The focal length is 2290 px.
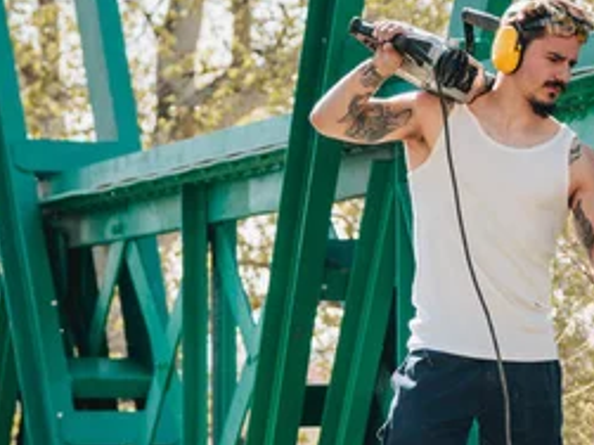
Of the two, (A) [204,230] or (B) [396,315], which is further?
(A) [204,230]

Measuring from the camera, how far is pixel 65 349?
10.3 meters

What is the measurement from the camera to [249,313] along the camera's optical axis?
345 inches

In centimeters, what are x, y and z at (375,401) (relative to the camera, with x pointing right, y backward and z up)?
(27, -781, -61)

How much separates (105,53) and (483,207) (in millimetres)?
5253

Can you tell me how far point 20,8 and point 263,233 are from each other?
10.2 feet

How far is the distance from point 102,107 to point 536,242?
520cm

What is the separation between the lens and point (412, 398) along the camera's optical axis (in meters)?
5.78

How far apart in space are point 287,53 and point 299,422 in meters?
10.9

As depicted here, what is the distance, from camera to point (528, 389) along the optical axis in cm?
574

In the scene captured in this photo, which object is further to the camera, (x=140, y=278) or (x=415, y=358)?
(x=140, y=278)

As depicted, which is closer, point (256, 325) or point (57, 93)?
point (256, 325)

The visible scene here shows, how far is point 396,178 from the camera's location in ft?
24.5

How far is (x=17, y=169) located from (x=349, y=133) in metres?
4.49

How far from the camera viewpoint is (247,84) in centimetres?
1874

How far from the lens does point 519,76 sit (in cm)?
576

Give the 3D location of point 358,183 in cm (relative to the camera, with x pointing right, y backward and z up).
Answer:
(21, -784, 13)

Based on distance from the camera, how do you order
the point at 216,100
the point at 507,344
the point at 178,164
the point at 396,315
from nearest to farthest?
the point at 507,344 < the point at 396,315 < the point at 178,164 < the point at 216,100

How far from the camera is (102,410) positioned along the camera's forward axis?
10033 millimetres

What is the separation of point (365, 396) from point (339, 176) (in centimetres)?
79

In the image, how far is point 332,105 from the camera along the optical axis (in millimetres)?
5955

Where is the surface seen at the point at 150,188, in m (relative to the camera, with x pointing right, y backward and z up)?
(-0.59, -9.30, 0.14)

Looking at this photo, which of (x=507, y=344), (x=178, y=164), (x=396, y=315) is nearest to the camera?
(x=507, y=344)
